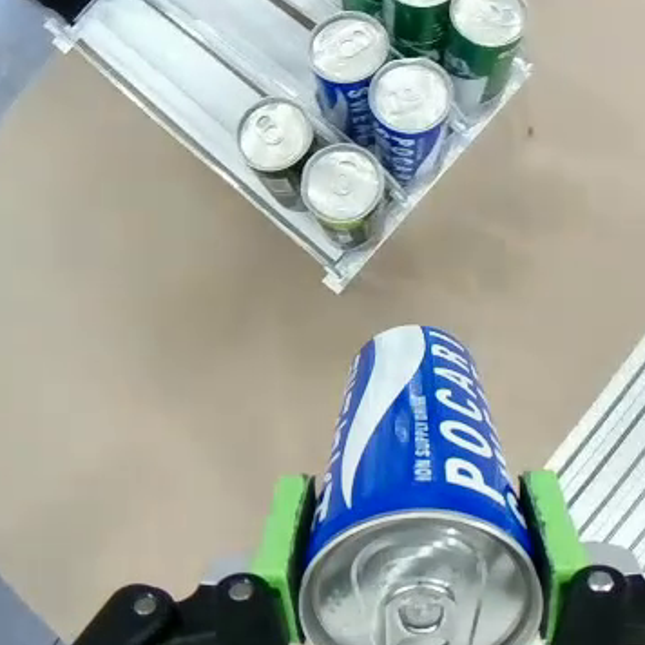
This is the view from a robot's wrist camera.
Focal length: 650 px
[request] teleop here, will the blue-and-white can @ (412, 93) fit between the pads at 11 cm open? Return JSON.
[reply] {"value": true}
